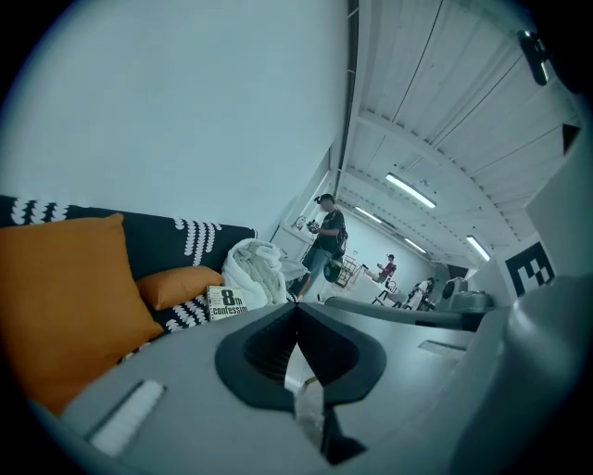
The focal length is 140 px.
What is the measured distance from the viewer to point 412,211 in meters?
3.099

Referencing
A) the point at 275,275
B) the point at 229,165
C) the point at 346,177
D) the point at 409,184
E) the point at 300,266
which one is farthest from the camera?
the point at 346,177

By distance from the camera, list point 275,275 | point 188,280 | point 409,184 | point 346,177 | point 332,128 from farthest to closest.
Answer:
1. point 346,177
2. point 409,184
3. point 332,128
4. point 275,275
5. point 188,280

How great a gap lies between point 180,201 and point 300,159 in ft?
3.947

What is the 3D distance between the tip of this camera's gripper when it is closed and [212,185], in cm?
73.5

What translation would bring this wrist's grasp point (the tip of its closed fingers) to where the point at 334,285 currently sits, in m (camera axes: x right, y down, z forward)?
(0.995, 1.204, 3.298)

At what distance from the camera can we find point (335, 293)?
114.69 inches

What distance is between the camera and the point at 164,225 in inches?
17.28

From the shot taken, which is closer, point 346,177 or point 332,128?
point 332,128

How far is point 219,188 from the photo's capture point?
675mm

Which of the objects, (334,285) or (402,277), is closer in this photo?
(334,285)

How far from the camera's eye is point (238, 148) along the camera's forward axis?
2.081 ft

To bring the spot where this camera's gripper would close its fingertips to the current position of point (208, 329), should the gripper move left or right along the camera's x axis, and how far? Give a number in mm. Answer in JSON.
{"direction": "left", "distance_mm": 56}

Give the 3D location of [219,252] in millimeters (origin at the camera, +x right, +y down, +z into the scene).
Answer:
(-458, 100, 782)

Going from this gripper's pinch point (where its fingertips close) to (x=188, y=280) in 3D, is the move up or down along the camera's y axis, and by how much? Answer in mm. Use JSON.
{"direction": "down", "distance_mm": 124}

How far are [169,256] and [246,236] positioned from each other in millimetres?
626

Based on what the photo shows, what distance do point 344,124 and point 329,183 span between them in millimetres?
2028

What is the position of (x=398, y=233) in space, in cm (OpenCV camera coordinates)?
(402.6, -11.8, 468.9)

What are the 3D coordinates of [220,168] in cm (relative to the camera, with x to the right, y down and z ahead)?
(-37.3, -34.0, 60.9)

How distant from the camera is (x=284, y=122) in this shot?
80.8cm

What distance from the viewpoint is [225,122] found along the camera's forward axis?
0.477m

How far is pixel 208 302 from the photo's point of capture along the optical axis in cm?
49.1

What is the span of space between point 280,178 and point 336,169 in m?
2.874

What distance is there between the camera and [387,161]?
7.579 ft

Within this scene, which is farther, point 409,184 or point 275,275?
point 409,184

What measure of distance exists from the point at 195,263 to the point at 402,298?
3.050m

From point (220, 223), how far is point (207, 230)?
15.9 cm
